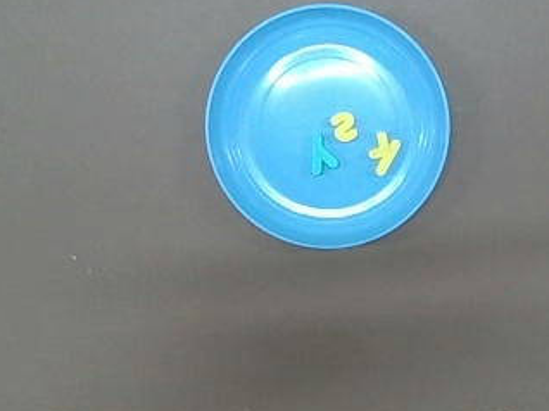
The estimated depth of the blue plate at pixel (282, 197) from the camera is 22 inches.
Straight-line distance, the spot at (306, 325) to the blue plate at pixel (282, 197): 5 inches.
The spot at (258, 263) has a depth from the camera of 23 inches.
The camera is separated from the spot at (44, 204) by 24 inches.
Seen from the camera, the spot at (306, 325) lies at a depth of 23 inches.
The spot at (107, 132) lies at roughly 23 inches from the camera.
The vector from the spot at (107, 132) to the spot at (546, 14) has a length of 15 inches.
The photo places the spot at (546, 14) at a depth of 21 inches.
